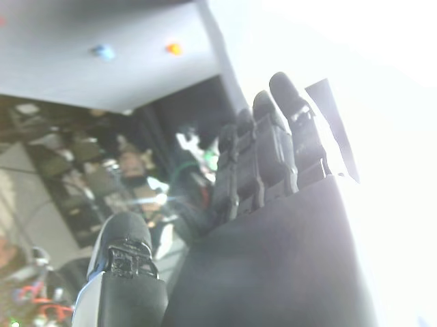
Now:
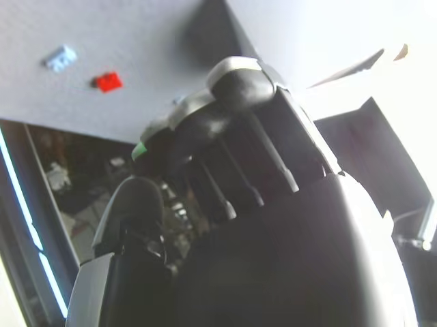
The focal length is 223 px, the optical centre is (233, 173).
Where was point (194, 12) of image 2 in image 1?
out of view
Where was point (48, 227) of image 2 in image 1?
out of view
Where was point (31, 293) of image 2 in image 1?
out of view
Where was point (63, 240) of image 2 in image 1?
out of view
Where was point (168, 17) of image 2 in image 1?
out of view
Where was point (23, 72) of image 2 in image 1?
out of view
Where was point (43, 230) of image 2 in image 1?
out of view
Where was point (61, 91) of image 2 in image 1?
out of view
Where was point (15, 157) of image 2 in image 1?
out of view
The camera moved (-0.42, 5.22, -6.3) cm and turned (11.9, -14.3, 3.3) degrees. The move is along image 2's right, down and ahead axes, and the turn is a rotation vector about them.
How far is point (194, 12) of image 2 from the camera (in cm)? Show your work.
Same point in image 1: out of view, so can't triangulate
Depth by eye: about 29.8 cm
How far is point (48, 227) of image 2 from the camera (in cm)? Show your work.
Same point in image 1: out of view, so can't triangulate
Depth by eye: about 51.0 cm
